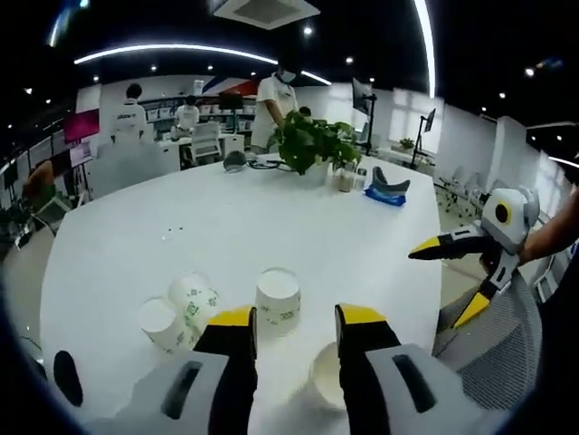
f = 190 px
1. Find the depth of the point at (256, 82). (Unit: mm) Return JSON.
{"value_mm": 5125}
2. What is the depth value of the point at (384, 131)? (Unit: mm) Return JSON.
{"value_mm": 4726}
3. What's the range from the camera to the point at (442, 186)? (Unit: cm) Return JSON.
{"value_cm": 399.3}
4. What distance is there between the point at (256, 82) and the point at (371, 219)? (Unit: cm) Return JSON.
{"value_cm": 656.5}
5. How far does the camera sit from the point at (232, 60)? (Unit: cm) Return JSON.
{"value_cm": 371.4}
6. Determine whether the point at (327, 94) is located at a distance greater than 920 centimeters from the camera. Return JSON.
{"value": false}
